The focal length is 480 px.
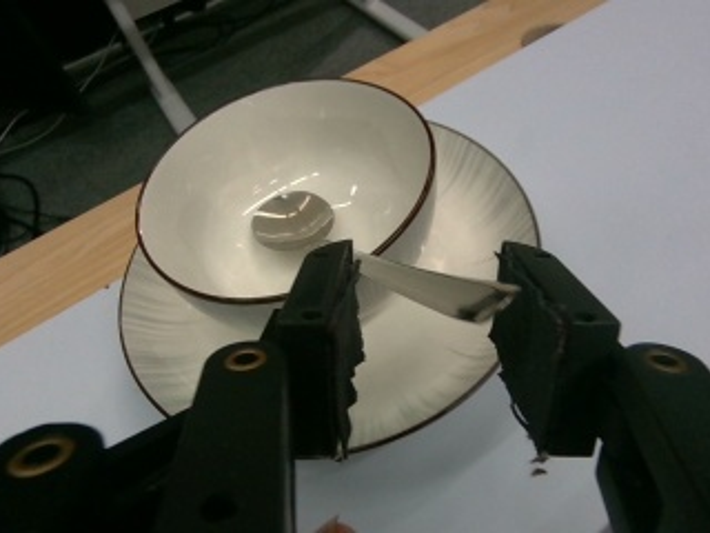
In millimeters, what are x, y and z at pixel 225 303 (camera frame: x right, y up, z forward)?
(-40, -11, 151)

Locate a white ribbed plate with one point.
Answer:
(433,371)

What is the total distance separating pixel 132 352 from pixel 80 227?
17.0cm

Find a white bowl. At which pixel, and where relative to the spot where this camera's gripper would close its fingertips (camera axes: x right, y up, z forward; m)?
(245, 167), offset (-0.066, 0.047, 0.111)

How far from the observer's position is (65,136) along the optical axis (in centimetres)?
156.3

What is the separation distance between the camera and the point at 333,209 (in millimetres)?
226

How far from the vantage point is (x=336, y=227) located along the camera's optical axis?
0.223 m

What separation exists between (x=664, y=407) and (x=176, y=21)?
2159 mm

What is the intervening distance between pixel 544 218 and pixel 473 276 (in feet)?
0.188

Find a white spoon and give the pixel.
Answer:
[427, 287]

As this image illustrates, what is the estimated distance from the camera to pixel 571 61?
30.9 cm

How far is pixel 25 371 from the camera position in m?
0.241

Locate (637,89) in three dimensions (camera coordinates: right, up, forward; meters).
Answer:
(0.172, 0.107, 0.282)

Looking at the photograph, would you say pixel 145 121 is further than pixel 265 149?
Yes

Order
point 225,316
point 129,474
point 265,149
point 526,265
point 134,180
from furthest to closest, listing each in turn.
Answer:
point 134,180
point 265,149
point 225,316
point 526,265
point 129,474

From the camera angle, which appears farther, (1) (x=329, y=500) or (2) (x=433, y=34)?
(2) (x=433, y=34)

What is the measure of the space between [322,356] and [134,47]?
1620 mm

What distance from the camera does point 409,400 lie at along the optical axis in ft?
0.592

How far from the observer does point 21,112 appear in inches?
66.08

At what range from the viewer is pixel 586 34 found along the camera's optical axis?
0.324 metres
